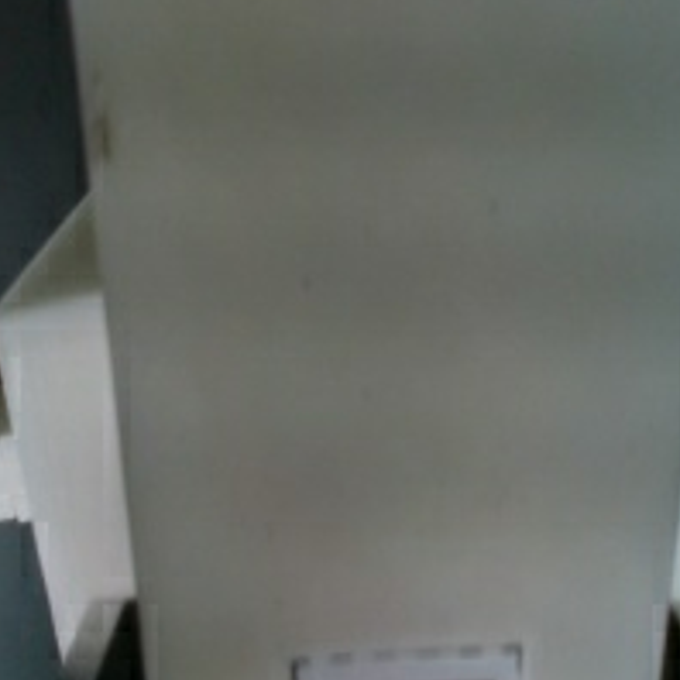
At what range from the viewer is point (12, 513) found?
0.23 metres

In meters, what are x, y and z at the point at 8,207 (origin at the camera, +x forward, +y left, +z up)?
(0.220, 0.131, 0.030)

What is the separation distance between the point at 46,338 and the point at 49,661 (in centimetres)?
20.9

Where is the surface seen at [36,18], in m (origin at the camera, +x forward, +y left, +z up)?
(0.205, 0.112, 0.067)

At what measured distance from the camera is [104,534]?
0.11 metres

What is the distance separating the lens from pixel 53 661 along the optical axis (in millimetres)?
266

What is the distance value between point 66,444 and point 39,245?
14.4 cm

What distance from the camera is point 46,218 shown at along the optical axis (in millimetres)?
221

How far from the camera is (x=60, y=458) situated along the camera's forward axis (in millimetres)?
104

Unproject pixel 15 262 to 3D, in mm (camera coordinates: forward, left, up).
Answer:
(226, 132, 18)

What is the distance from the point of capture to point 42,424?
0.335 feet

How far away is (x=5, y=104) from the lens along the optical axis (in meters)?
0.21

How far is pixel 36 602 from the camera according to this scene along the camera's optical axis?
259mm

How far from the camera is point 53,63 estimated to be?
20.9 centimetres
